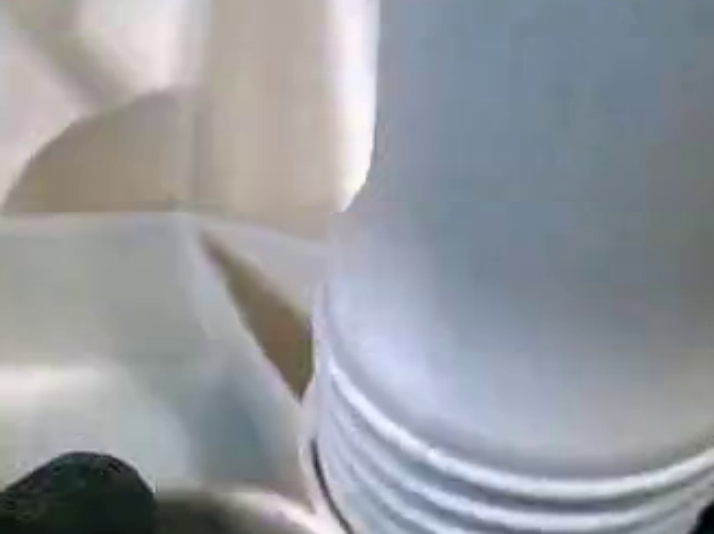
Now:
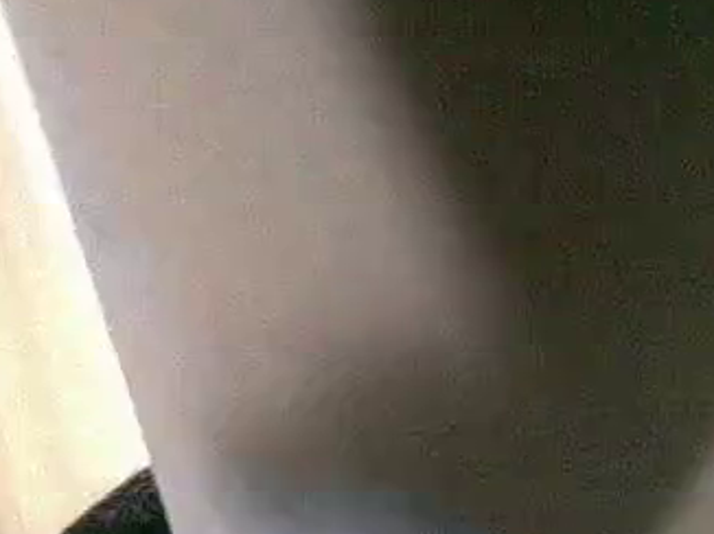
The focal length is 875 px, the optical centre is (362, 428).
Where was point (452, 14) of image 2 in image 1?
out of view
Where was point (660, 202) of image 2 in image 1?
out of view
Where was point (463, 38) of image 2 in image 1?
out of view
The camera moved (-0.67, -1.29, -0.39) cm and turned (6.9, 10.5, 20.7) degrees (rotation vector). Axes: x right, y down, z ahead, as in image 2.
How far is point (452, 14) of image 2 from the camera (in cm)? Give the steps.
Same point in image 1: out of view, so can't triangulate
Depth ≈ 3.7 cm
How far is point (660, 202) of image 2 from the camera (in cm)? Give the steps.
Same point in image 1: out of view, so can't triangulate
Depth ≈ 4.1 cm
